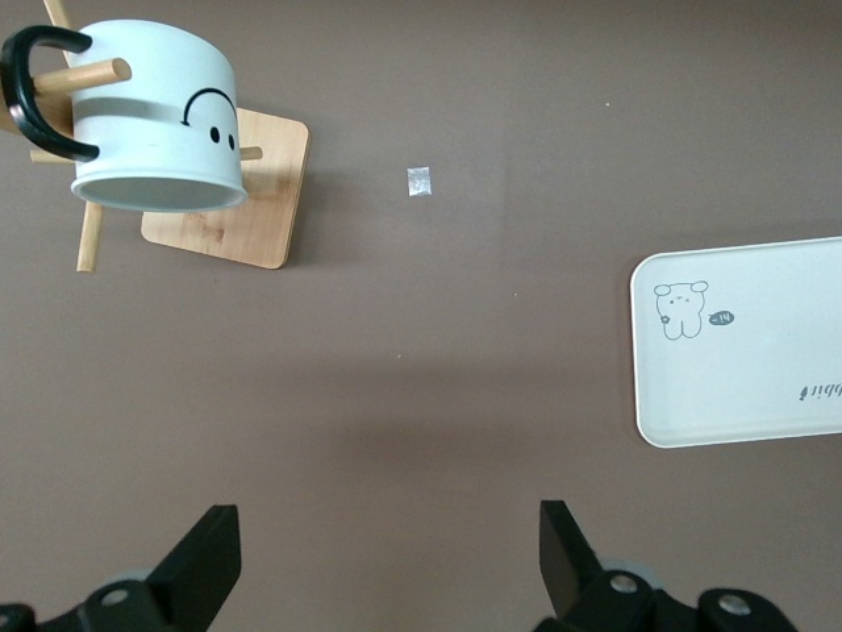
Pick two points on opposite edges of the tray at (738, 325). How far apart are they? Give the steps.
Physical size ≈ 22.0 cm
Edge pixels: (732, 248), (748, 441)
Size in pixels = √((748 - 732)² + (441 - 248)²) = 194 px
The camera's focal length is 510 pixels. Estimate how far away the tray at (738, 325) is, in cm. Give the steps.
Depth = focal length · physical size / size in pixels = 510 · 22.0 / 194 = 57.8 cm
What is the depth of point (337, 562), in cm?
60.4
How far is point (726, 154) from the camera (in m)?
0.54
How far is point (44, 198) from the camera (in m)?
0.56
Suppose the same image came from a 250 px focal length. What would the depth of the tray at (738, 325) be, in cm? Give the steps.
Depth = focal length · physical size / size in pixels = 250 · 22.0 / 194 = 28.4 cm
